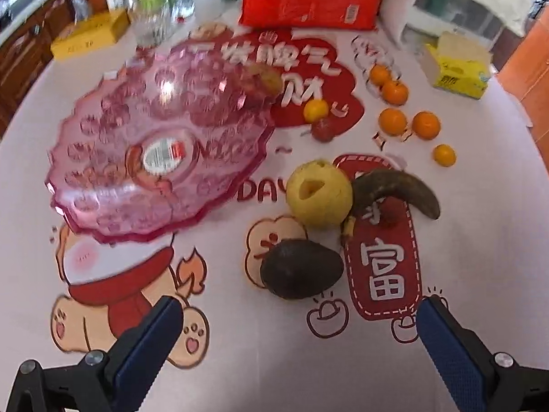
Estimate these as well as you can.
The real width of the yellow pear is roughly 0.066 m.
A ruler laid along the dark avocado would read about 0.081 m.
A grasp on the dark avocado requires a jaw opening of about 0.057 m.
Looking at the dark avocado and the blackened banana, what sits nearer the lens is the dark avocado.
